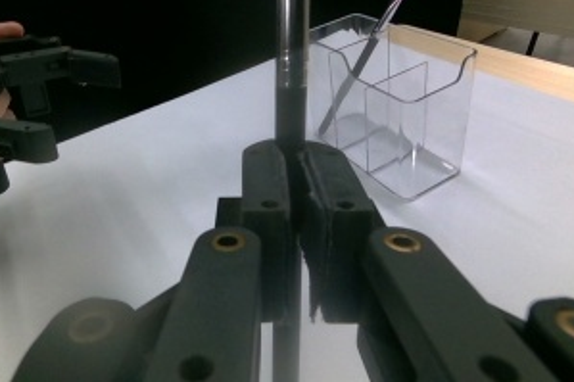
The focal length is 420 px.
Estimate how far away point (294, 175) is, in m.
0.085
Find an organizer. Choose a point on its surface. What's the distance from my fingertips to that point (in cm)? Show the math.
Where the fingertips would meet: pixel (285, 175), depth ≈ 11.2 cm
Organizer: pixel (396, 108), depth ≈ 26.8 cm
Ahead = object depth - fingertip depth = 26.8 - 11.2 = 15.6 cm
Right of the fingertips ≈ 8.3 cm
Down from the fingertips ≈ -3.4 cm
Total distance = sqrt(ahead^2 + right^2 + down^2) = sqrt(15.6^2 + 8.3^2 + (-3.4)^2) = 18.0 cm
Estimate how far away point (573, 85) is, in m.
0.422
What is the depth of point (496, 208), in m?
0.286
